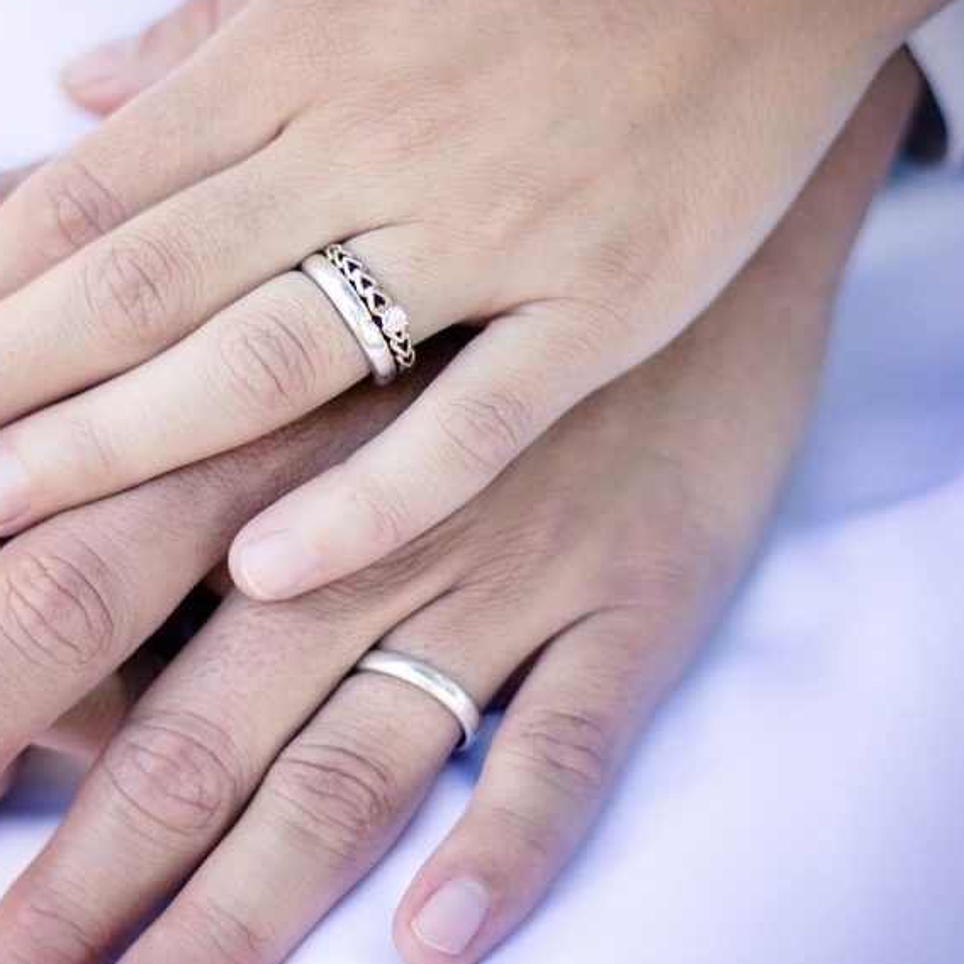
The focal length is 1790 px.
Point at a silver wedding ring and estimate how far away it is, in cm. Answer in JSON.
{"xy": [362, 309], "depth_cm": 22.1}
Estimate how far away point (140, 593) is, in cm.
21.8
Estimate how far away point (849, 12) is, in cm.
23.1
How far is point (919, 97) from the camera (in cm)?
27.7
